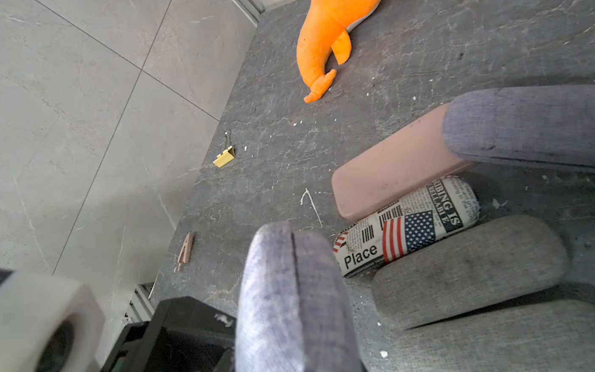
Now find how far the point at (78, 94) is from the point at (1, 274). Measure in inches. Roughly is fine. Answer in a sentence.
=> The actual distance between the point at (1, 274) and the point at (78, 94) is close to 24 in.
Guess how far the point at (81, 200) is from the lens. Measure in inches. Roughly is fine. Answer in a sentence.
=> From the viewpoint of this photo, the point at (81, 200) is 23 in away.
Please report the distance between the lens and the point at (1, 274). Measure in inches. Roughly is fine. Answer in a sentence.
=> From the viewpoint of this photo, the point at (1, 274) is 3 in away.
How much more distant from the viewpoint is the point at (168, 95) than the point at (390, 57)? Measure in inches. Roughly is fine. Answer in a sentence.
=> The distance from the camera to the point at (168, 95) exceeds that to the point at (390, 57) by 10 in.
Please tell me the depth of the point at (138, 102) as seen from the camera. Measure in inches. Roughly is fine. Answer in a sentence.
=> The point at (138, 102) lies at roughly 25 in from the camera.
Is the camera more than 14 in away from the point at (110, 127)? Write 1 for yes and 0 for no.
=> 1
